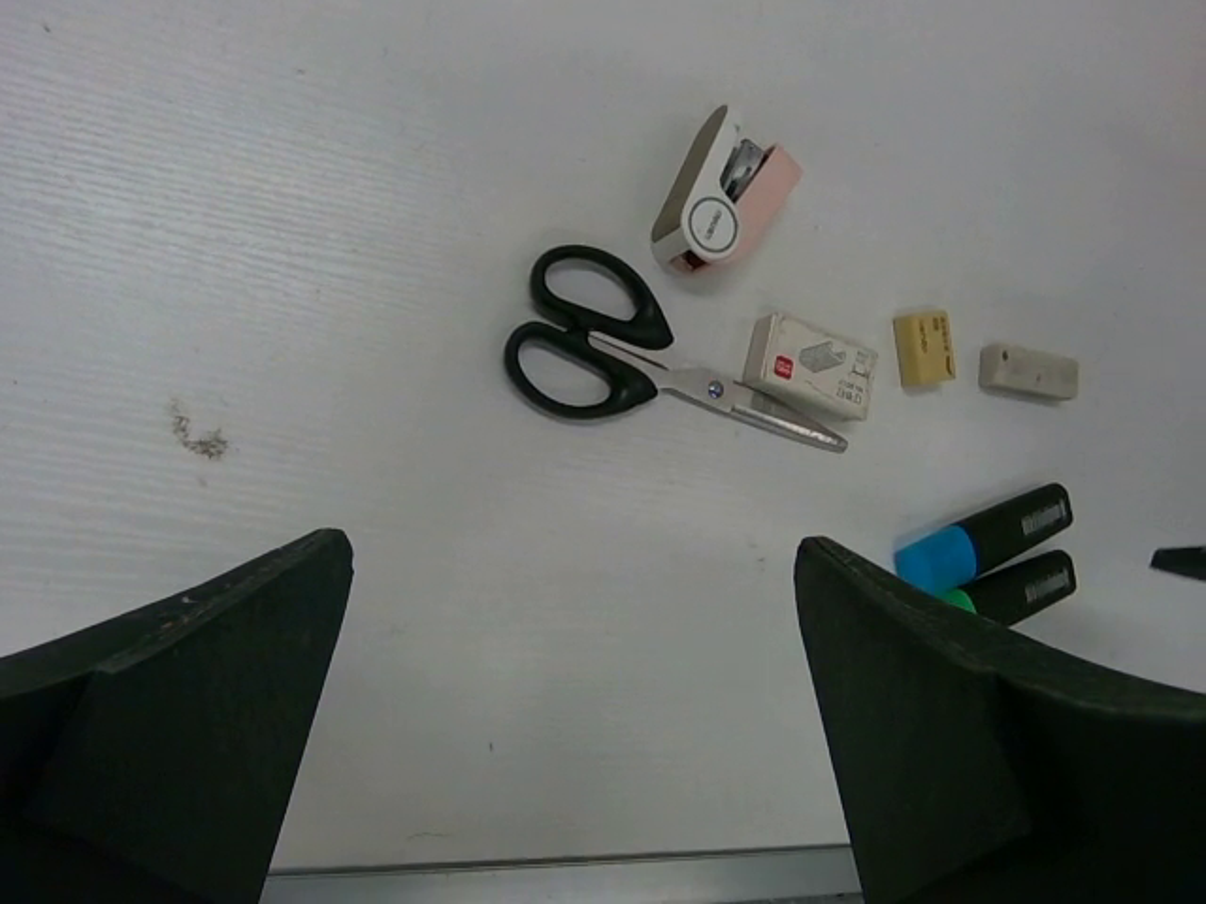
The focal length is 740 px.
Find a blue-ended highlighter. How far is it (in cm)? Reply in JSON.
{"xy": [965, 550], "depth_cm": 32.9}
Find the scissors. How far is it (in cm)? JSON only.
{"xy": [617, 349], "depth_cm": 28.1}
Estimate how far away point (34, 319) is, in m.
0.221
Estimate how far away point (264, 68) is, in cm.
24.4
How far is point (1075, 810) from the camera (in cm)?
6.3
